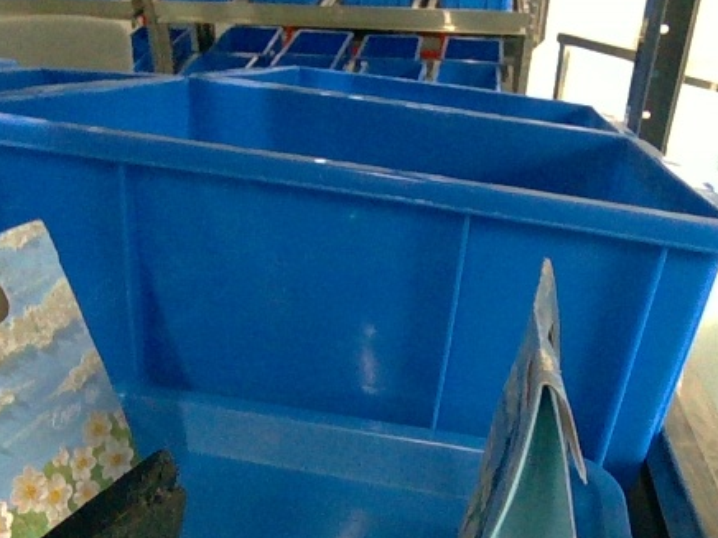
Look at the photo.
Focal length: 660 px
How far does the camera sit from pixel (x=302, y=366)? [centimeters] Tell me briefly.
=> Maybe 38.3 centimetres.
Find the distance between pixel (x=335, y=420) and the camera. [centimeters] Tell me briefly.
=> About 38.3 centimetres from the camera.
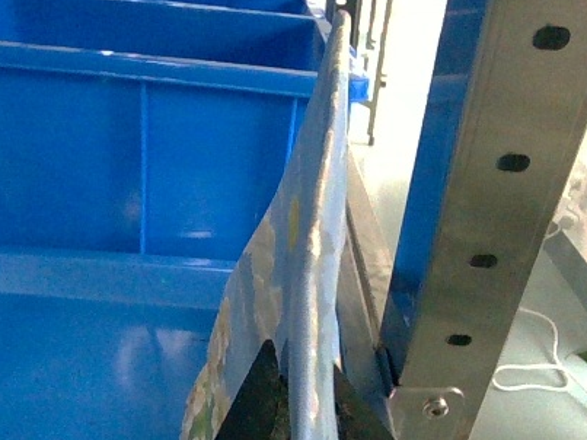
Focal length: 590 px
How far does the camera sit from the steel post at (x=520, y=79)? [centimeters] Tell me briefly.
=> Maybe 22.3 centimetres.
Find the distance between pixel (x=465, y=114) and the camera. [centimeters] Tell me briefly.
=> About 23.1 centimetres from the camera.
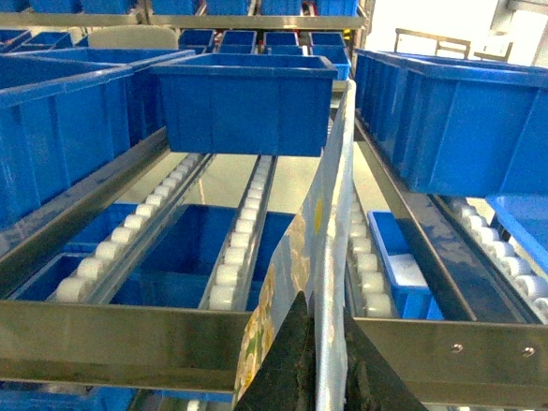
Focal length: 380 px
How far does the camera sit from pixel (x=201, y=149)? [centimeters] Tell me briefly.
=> Maybe 75.8 centimetres.
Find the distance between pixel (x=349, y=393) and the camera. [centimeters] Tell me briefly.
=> About 6.8 centimetres from the camera.
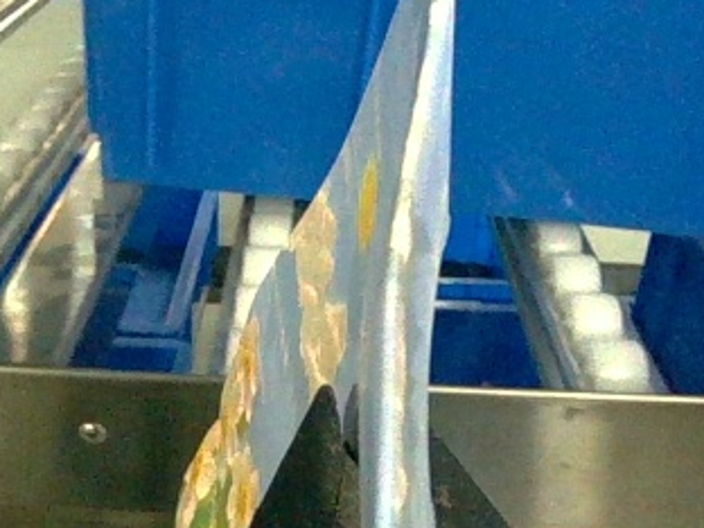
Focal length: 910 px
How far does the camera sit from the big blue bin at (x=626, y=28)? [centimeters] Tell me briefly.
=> Maybe 41.7 centimetres.
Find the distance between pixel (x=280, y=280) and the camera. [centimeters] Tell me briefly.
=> About 16.4 centimetres from the camera.
